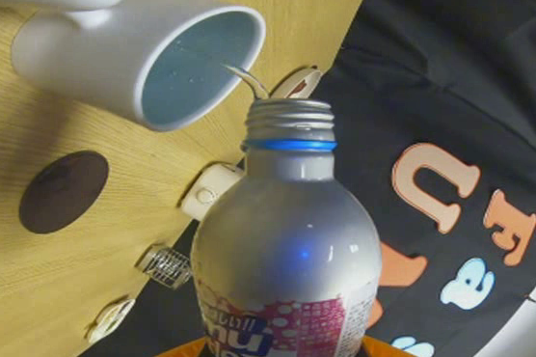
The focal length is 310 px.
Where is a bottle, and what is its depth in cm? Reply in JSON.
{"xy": [285, 273], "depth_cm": 8.7}
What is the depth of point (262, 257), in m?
0.088
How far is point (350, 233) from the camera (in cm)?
9.3
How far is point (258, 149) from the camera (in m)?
0.097
